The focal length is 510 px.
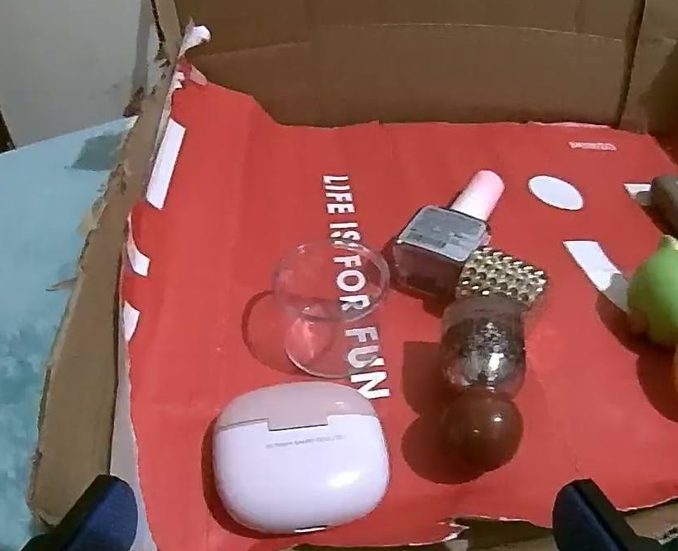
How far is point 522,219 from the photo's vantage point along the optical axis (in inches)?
9.44

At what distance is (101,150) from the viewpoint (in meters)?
0.320

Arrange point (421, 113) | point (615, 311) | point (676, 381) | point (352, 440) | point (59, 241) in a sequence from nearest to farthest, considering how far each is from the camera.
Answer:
1. point (352, 440)
2. point (676, 381)
3. point (615, 311)
4. point (59, 241)
5. point (421, 113)

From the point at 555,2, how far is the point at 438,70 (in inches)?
3.43

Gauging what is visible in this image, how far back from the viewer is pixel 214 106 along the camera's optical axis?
10.44 inches

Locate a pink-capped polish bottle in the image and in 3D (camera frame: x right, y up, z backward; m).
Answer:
[441, 233], at (0.041, 0.018, -0.203)

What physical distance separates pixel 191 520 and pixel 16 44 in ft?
4.818

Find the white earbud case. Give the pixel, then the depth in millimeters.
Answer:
(299, 456), 131 millimeters

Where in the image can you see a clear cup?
(325,299)

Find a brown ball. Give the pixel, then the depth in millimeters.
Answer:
(481, 433), 139 millimeters

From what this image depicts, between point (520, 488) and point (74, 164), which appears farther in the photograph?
point (74, 164)

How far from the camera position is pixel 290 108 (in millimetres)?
296

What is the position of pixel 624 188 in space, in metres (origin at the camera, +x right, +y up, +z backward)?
(0.171, 0.057, -0.268)

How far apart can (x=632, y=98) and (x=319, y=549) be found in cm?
33.4

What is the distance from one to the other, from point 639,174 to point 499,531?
257 millimetres

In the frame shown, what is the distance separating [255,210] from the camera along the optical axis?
0.234 m

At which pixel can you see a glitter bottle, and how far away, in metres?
[483, 340], 0.157 metres

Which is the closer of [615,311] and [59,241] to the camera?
[615,311]

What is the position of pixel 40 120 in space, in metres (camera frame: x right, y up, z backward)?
(-0.868, 0.481, -1.261)

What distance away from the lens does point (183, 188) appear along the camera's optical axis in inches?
8.48

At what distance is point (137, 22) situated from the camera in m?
1.117

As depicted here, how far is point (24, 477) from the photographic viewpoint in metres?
0.152
